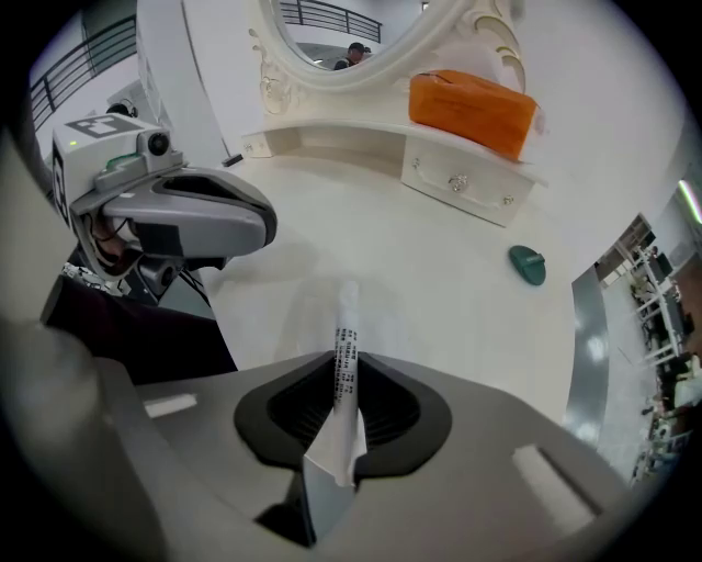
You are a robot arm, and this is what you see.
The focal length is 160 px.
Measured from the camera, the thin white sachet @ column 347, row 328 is 10.8 centimetres away.
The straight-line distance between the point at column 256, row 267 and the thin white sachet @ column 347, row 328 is 12.6 centimetres.
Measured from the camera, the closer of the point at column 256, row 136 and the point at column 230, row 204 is the point at column 230, row 204.
